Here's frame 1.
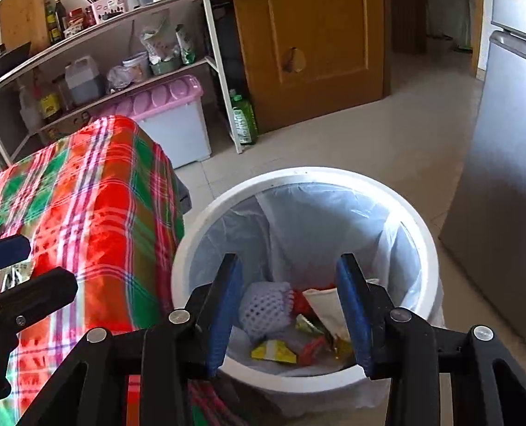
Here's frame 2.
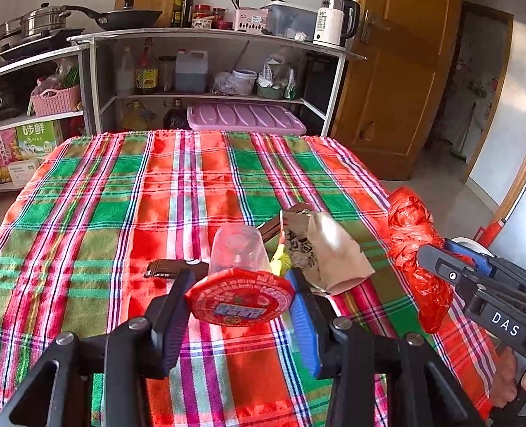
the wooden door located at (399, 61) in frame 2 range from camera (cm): 104.6
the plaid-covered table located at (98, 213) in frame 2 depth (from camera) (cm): 25.1
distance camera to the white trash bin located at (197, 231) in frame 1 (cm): 29.1
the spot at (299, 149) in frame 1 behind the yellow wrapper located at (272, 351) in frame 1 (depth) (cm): 87.7
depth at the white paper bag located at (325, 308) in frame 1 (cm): 32.4
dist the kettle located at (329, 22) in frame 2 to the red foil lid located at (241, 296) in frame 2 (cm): 107.9
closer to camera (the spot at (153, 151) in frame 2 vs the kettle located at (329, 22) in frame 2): spot at (153, 151) in frame 2
